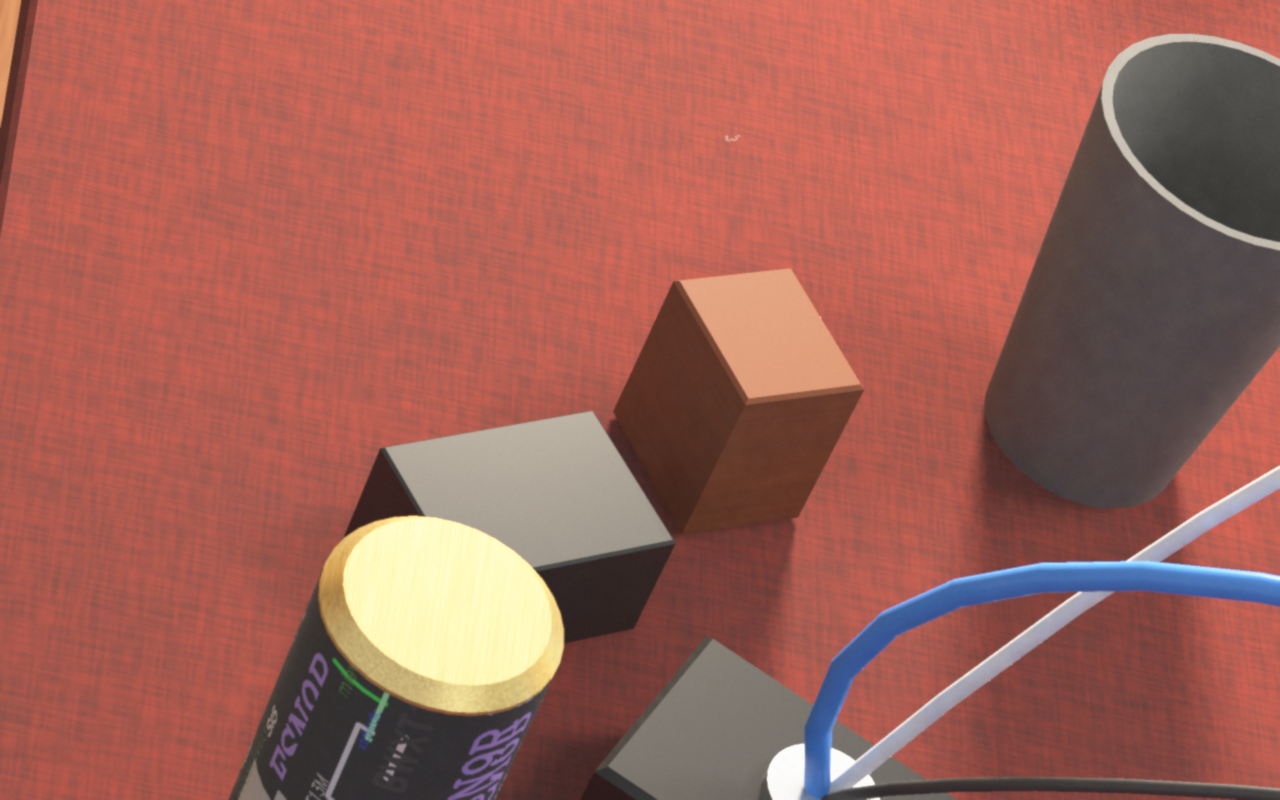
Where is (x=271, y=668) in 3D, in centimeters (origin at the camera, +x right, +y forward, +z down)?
(-9.0, 103.6, 6.5)

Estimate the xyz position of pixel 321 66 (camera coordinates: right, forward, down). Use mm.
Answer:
(-90, 1196, -94)

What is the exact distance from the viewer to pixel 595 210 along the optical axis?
3.907 ft

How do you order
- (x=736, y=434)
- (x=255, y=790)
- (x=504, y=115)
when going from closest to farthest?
(x=255, y=790)
(x=736, y=434)
(x=504, y=115)

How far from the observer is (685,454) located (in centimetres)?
110.5

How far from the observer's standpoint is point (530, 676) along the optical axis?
87.7cm

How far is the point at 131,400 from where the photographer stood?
1.083 meters

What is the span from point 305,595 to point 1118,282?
0.755 ft

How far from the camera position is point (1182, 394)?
1.134m

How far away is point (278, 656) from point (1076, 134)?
0.360 m

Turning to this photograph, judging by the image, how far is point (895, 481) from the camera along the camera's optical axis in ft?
3.785

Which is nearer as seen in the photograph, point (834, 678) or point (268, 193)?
point (834, 678)

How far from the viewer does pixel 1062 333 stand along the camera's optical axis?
1138 millimetres

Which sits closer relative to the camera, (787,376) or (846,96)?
(787,376)

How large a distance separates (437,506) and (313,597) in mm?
160

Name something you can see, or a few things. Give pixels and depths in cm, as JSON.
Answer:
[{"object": "block", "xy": [737, 400], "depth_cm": 108.1}]

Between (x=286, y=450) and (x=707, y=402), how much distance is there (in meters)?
0.109

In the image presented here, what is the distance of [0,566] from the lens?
40.56 inches
